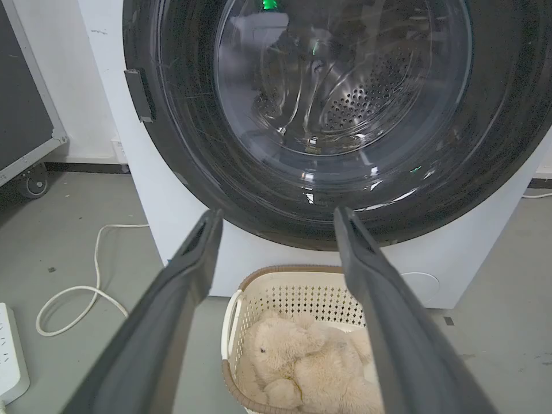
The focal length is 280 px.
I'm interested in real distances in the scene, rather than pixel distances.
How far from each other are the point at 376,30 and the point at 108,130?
1013 mm

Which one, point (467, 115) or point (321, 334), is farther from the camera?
point (321, 334)

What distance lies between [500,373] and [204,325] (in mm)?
586

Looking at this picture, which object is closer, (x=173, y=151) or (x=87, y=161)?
(x=173, y=151)

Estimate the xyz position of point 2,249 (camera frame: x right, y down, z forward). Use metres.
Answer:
(-0.804, 0.125, 0.820)

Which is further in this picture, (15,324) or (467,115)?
(15,324)

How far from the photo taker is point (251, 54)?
350mm

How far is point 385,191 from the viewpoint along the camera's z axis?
1.291 feet

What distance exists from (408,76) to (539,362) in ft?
1.987

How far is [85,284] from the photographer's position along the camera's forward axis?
70.3 centimetres

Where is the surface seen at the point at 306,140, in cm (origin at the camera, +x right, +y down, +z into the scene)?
(4.6, -10.1, 42.5)

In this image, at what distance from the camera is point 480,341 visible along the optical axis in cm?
55.1

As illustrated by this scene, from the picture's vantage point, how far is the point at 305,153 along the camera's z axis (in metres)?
0.437

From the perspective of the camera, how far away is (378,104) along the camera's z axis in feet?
1.256

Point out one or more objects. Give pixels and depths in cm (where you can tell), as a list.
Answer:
- door (518, 115): 29.0 cm
- clear glass window (340, 87)

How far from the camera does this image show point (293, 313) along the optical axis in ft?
1.887

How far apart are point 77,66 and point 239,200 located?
89.0cm

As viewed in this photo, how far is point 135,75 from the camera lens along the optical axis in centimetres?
30.6
